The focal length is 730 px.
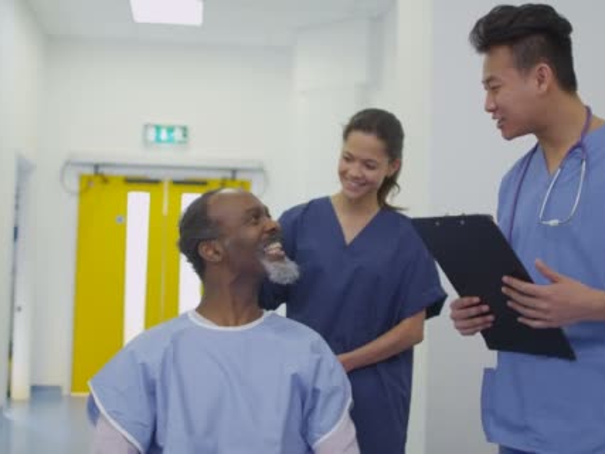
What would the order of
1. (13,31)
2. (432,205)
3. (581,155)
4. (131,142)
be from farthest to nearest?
(131,142) > (13,31) > (432,205) > (581,155)

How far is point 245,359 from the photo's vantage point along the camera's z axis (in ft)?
4.23

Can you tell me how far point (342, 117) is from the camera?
18.4 ft

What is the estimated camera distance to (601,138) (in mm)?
1172

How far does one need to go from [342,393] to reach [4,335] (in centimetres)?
423

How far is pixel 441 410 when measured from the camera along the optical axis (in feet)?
7.40

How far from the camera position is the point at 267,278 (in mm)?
1452

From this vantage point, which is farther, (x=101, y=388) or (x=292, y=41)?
(x=292, y=41)

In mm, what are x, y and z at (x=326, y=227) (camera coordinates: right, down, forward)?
(55, 2, 1651)

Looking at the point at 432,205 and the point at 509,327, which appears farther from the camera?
the point at 432,205

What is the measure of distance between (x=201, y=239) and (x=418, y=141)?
4.27 ft

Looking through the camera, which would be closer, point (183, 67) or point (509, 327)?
point (509, 327)

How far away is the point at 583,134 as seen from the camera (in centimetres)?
120

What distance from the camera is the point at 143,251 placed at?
6174 millimetres

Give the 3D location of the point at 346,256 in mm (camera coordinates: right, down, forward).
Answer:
(96, 64, 1596)

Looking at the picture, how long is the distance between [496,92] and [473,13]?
114 cm

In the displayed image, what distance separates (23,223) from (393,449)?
4951 millimetres

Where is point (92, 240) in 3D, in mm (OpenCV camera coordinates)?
(-1773, 114, 6102)

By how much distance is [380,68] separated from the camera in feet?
17.9

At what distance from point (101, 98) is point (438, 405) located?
15.5 feet

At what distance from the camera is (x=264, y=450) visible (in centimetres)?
122

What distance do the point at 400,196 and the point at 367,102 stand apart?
2865mm

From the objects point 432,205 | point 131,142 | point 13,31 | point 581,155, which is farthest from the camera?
point 131,142
